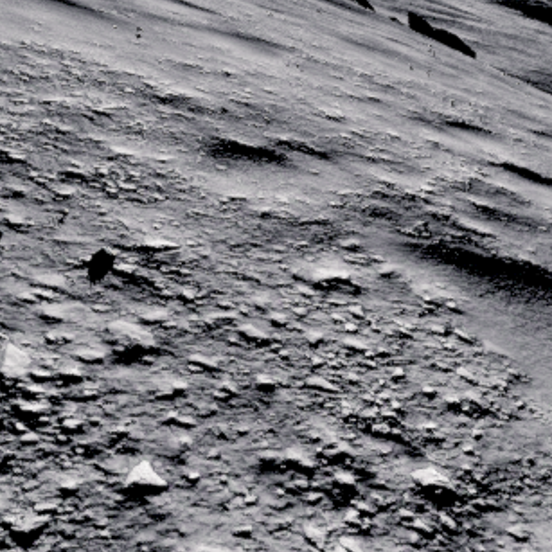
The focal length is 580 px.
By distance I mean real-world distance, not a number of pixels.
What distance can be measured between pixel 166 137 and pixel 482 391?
5.95ft

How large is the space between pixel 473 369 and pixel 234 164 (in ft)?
4.76

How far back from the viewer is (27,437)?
3.83 ft

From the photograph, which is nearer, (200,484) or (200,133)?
(200,484)

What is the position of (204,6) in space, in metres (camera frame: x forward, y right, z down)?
(6.35, -0.72, -2.90)

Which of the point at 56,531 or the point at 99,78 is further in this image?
the point at 99,78

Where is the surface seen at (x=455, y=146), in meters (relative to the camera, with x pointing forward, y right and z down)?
(4.08, 1.34, -0.95)

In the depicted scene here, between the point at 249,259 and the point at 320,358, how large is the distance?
505 millimetres

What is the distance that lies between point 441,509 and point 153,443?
625mm

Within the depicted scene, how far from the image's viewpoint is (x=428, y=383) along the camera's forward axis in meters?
1.58

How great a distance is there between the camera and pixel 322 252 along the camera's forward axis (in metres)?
2.10

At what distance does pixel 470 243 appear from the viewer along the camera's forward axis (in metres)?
2.53

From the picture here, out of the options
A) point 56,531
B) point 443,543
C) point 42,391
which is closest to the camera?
point 56,531

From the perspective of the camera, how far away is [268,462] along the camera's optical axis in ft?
4.03

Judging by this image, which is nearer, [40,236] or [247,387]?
[247,387]

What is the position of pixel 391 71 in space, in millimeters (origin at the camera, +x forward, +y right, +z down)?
(6264, 1308, -2280)

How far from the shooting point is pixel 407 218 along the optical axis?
260cm

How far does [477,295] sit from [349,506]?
46.9 inches

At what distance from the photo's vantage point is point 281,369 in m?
1.49

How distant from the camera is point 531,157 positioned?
4.49m

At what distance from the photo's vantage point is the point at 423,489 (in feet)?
4.09

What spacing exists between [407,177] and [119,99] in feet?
5.04

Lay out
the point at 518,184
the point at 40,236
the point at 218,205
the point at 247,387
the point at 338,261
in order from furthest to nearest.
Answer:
the point at 518,184 → the point at 218,205 → the point at 338,261 → the point at 40,236 → the point at 247,387
